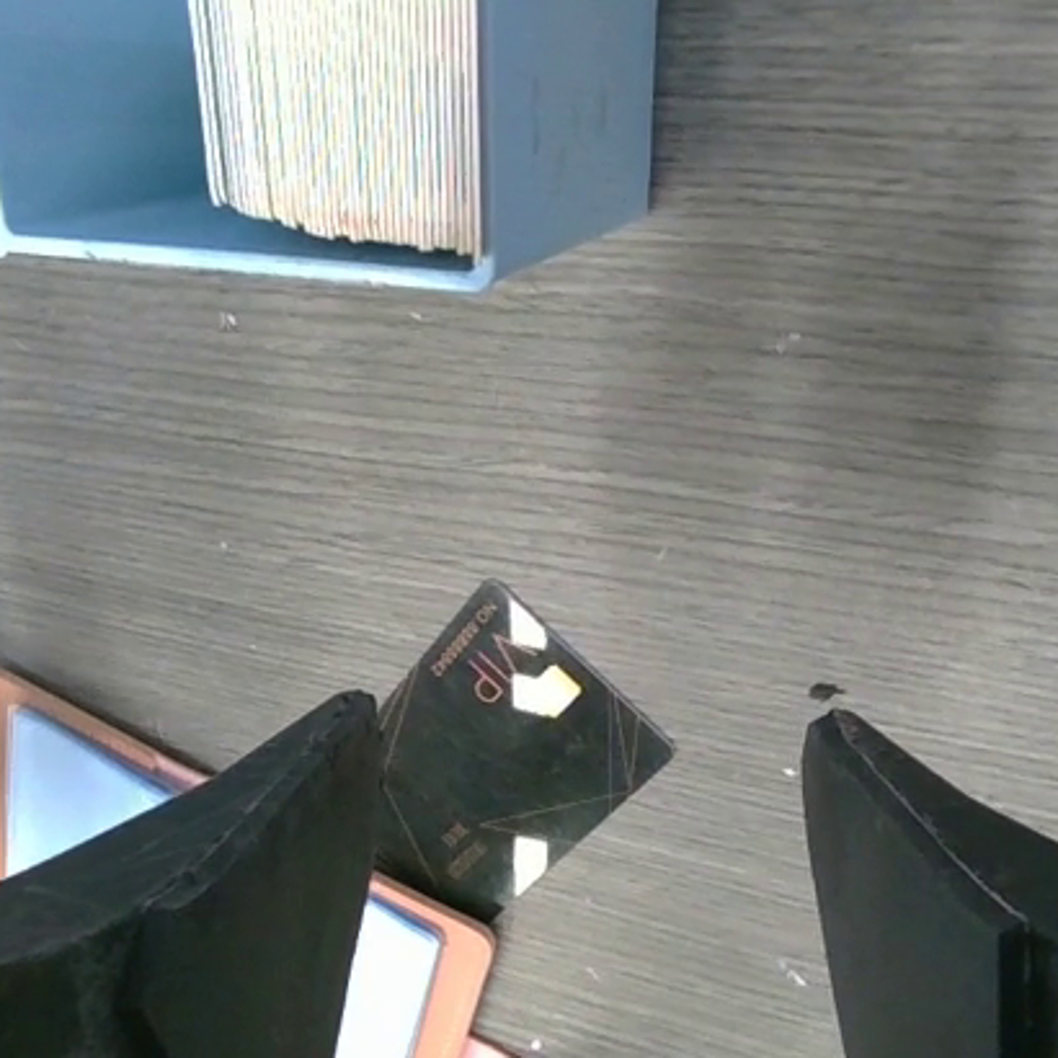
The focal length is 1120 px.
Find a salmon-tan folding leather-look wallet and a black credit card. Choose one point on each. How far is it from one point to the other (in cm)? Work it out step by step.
Salmon-tan folding leather-look wallet: pixel (78, 775), depth: about 29.5 cm
Black credit card: pixel (527, 749), depth: about 24.7 cm
Gap in the image plane: about 12.4 cm
Depth gap = 29.5 - 24.7 = 4.8 cm
Total distance = sqrt(gap in the image plane^2 + depth gap^2) = sqrt(12.4^2 + 4.8^2) = 13.3 cm
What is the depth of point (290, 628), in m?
0.260
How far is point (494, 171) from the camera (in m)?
0.119
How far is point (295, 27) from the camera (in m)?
0.118
